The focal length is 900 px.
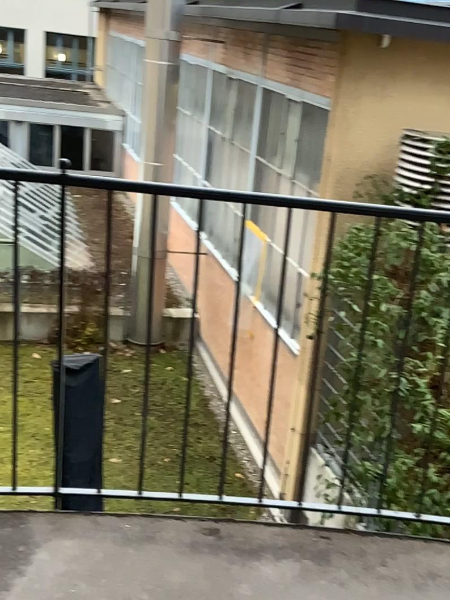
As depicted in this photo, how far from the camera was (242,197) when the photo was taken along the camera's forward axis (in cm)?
261

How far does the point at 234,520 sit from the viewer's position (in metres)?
2.77

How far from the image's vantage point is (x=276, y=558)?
261 centimetres

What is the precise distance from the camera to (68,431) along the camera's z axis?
2.72 m

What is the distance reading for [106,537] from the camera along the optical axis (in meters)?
2.64

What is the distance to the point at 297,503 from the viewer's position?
2.81 metres

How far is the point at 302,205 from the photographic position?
2.54 metres

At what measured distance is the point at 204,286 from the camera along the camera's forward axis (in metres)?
2.68

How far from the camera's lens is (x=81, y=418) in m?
2.73
